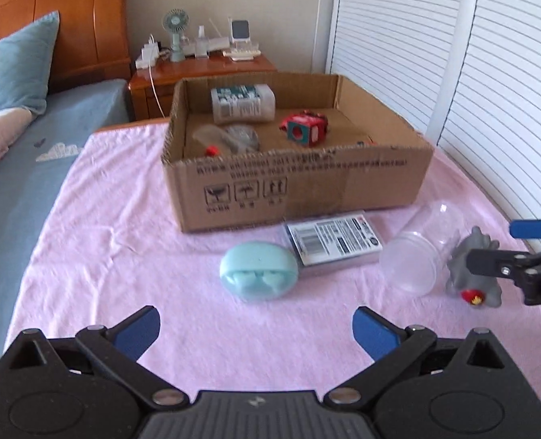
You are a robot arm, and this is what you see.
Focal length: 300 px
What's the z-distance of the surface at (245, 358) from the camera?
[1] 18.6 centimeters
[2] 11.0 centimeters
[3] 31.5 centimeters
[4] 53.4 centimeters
1
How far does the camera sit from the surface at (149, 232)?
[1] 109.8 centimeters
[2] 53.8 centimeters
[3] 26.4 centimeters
3
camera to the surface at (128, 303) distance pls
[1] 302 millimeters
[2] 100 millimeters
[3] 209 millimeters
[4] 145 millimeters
3
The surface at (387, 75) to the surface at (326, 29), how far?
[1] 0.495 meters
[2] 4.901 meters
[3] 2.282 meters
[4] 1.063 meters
1
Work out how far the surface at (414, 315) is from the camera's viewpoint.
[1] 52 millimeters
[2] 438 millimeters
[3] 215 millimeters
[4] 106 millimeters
3
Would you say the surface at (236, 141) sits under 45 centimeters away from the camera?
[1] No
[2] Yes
2
